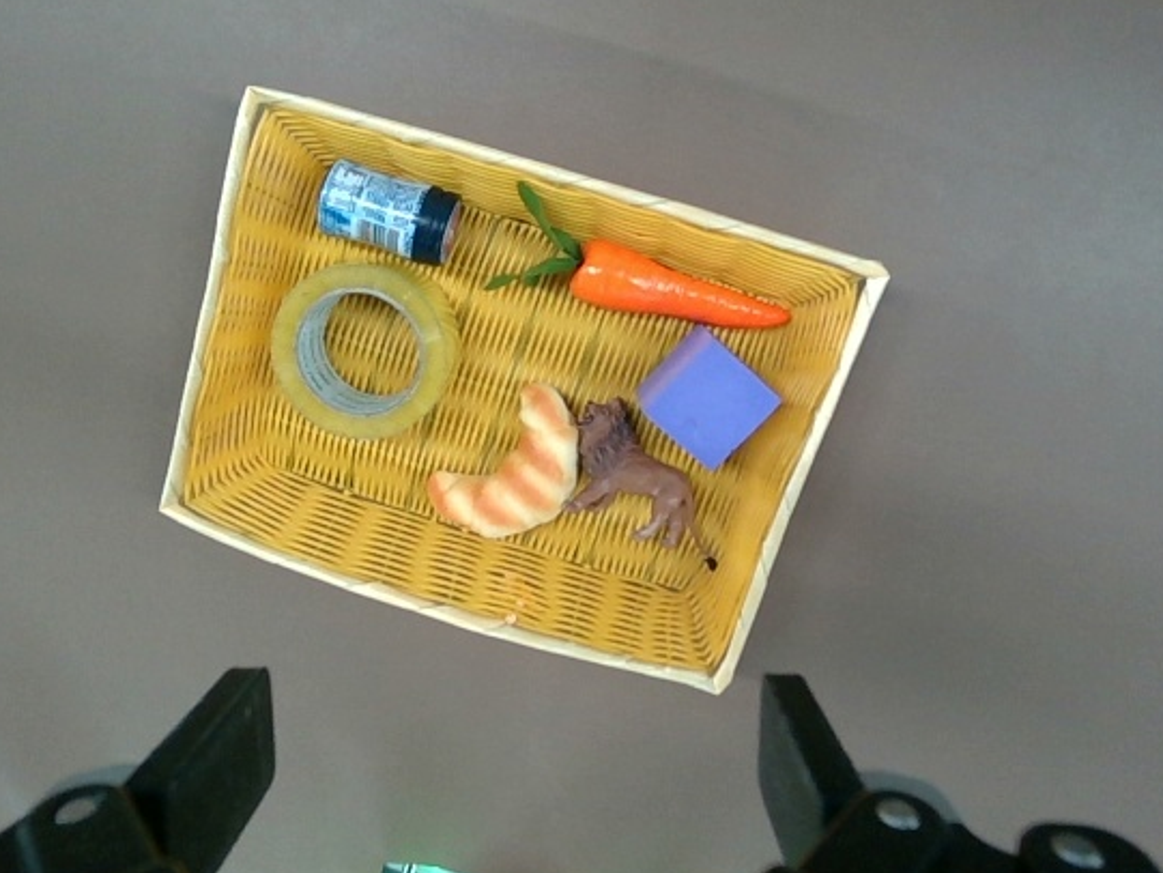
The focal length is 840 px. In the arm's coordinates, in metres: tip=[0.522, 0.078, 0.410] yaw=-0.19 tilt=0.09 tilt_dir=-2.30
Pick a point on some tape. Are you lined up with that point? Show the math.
Tape: pixel (312, 385)
Spot straight below the gripper: (584, 363)
Offset right in the picture ≈ -0.171 m
Offset up in the picture ≈ -0.006 m
Picture right, in the arm's axes = (cos(yaw), sin(yaw)) = (cos(-0.19), sin(-0.19)) = (0.982, -0.189)
Picture up, in the arm's axes = (-sin(yaw), cos(yaw)) = (0.189, 0.982)
Move = offset right * picture right + offset up * picture up = -0.171 * (0.982, -0.189) + (-0.006) * (0.189, 0.982) = (-0.169, 0.026) m
Target = tip + move = (0.522, 0.078) + (-0.169, 0.026) = (0.353, 0.104) m
Length of the move = sqrt((-0.169)^2 + 0.026^2) = 0.171 m
Lined up (within 0.02 m)? 0.171 >= 0.02, so no
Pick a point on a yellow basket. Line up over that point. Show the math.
Yellow basket: pixel (327, 506)
Spot straight below the gripper: (584, 363)
Offset right in the picture ≈ -0.165 m
Offset up in the picture ≈ -0.084 m
Picture right, in the arm's axes = (cos(yaw), sin(yaw)) = (cos(-0.19), sin(-0.19)) = (0.982, -0.189)
Picture up, in the arm's axes = (-sin(yaw), cos(yaw)) = (0.189, 0.982)
Move = offset right * picture right + offset up * picture up = -0.165 * (0.982, -0.189) + (-0.084) * (0.189, 0.982) = (-0.178, -0.051) m
Target = tip + move = (0.522, 0.078) + (-0.178, -0.051) = (0.344, 0.027) m
Length of the move = sqrt((-0.178)^2 + (-0.051)^2) = 0.185 m
Lined up before the move (within 0.02 m)? 0.185 >= 0.02, so no
